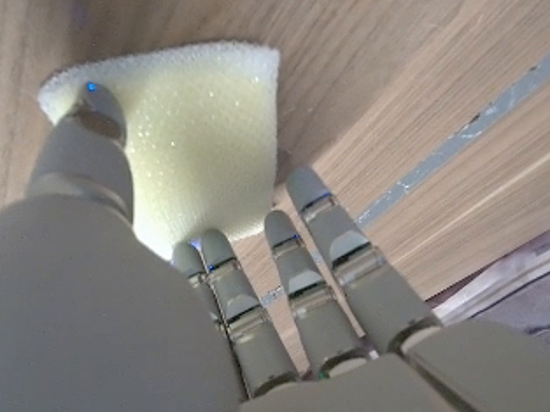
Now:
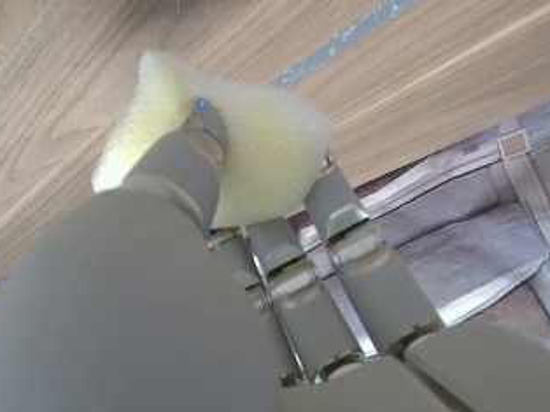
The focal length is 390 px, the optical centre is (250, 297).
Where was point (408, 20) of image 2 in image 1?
[425, 190]
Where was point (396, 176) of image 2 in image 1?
[463, 285]
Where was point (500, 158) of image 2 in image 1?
out of view
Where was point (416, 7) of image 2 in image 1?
[429, 180]
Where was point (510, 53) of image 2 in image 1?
out of view
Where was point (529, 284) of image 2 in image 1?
out of view
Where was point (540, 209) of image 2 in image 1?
out of view
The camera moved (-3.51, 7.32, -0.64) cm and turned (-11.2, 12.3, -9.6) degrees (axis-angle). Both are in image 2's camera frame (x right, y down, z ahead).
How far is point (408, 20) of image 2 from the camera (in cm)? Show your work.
Same point in image 1: (425, 190)
Lens distortion: small, but non-square pixels can throw off triangulation
Depth: about 26.3 cm
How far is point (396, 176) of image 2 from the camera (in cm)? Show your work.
Same point in image 1: (463, 285)
Lens distortion: small, but non-square pixels can throw off triangulation
Depth: about 52.0 cm
